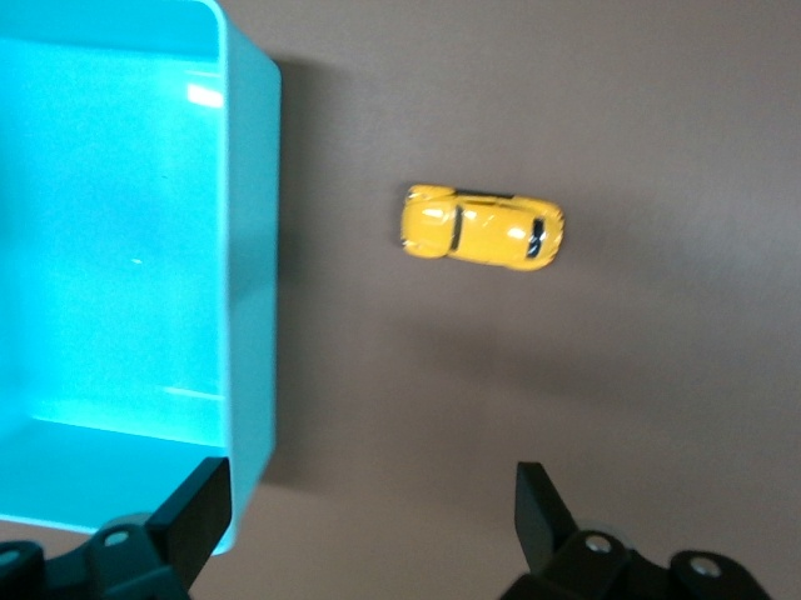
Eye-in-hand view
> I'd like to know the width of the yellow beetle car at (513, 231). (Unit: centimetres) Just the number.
4.5
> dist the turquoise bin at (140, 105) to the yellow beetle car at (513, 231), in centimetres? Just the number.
27.1
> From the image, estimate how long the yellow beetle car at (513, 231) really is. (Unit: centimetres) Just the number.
10.4
